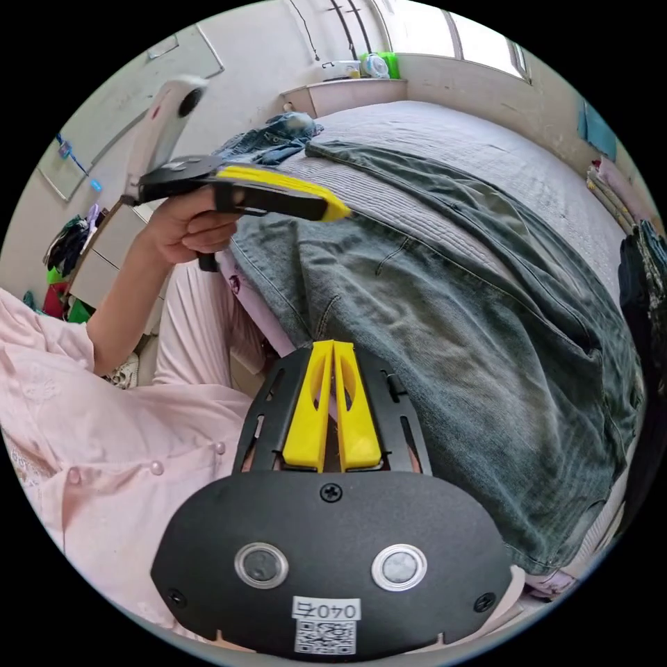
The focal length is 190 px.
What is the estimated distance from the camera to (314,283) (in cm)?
22.4

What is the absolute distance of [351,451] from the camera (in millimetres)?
61

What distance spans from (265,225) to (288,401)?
338 mm

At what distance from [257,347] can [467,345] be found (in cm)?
52.5

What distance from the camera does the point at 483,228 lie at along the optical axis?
20.5 cm

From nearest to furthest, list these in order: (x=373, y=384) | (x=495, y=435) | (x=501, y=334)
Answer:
1. (x=373, y=384)
2. (x=495, y=435)
3. (x=501, y=334)

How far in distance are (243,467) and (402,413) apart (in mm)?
64

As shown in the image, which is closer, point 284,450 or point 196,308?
point 284,450

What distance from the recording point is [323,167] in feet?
1.155

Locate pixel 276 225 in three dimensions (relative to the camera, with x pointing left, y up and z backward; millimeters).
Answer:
(100, 196, -288)

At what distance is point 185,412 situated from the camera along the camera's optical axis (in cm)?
24.5

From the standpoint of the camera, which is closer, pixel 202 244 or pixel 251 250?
pixel 202 244

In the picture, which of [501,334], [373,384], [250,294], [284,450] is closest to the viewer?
[284,450]

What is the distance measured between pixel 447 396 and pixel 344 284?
0.523ft

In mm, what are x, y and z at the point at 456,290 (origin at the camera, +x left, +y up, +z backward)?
(-137, 58, -192)

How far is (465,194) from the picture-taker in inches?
9.07

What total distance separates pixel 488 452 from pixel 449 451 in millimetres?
42

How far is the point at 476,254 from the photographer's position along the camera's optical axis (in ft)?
0.651

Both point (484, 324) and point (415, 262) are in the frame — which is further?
point (415, 262)

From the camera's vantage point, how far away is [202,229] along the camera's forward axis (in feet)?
0.425

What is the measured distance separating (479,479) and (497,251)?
0.877 feet

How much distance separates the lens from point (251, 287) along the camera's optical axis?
0.263m

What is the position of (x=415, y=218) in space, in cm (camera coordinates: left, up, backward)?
(-11.6, 17.7, -23.5)
